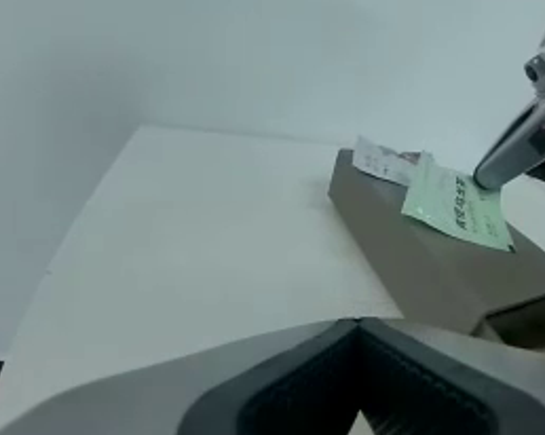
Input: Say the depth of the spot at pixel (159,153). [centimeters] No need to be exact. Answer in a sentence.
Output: The spot at pixel (159,153) lies at roughly 43cm from the camera.
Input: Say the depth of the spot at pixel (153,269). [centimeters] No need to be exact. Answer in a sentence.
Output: The spot at pixel (153,269) lies at roughly 25cm from the camera.
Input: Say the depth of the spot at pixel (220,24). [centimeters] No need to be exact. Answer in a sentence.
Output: The spot at pixel (220,24) lies at roughly 44cm from the camera.
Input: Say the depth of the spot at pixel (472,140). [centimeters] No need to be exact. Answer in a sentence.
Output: The spot at pixel (472,140) lies at roughly 61cm from the camera.
